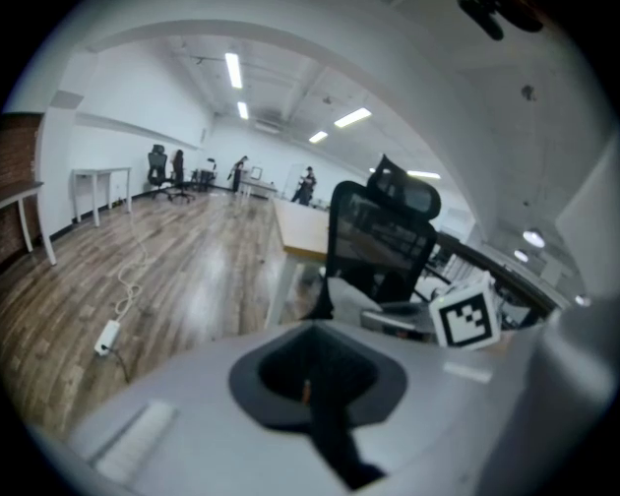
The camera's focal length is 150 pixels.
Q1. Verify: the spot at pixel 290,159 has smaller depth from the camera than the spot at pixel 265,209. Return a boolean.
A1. false

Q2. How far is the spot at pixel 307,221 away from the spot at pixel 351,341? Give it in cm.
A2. 80.6

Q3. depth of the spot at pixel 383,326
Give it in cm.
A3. 19.4

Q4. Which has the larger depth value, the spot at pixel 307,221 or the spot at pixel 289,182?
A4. spot at pixel 289,182

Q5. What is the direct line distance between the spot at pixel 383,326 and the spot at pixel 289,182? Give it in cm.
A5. 554.4

